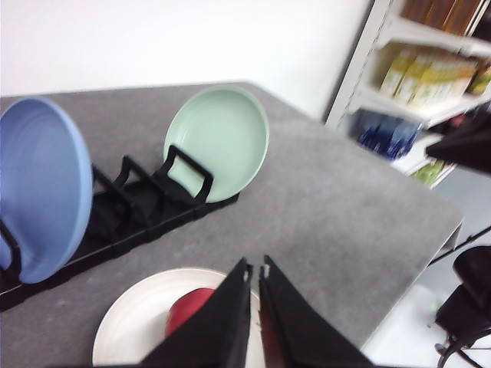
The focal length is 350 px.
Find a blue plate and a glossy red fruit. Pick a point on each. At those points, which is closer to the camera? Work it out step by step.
Blue plate: pixel (44, 160), depth ≈ 41.1 cm
Glossy red fruit: pixel (188, 304), depth ≈ 33.7 cm
Comparison: 33.7 < 41.1
Closer: glossy red fruit
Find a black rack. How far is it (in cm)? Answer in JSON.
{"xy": [132, 214], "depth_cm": 45.8}
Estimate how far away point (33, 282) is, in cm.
37.1
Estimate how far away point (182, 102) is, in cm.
93.9
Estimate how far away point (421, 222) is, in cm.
76.0
